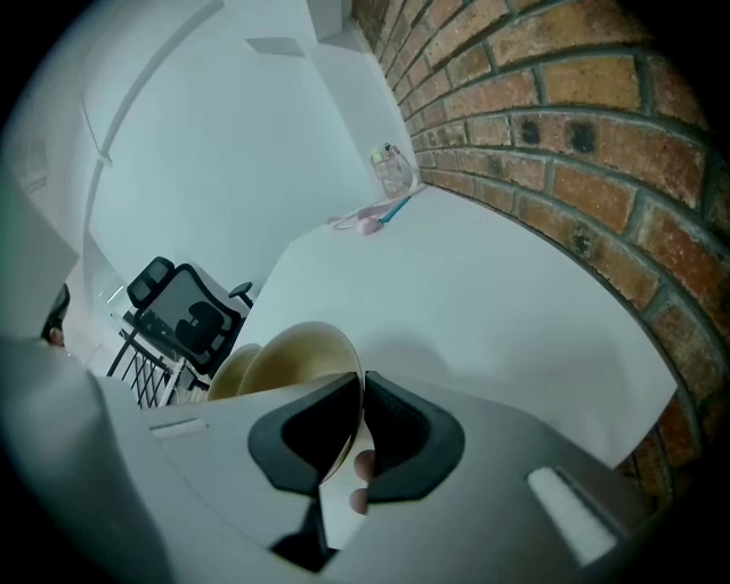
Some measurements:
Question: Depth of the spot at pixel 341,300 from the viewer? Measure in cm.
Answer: 27.0 centimetres.

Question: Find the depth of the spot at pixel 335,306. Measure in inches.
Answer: 10.5 inches.

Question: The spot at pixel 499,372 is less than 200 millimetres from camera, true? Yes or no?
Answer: Yes.

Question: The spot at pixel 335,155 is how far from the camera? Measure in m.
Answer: 0.619 metres.

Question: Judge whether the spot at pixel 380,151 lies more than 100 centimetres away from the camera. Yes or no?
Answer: No.

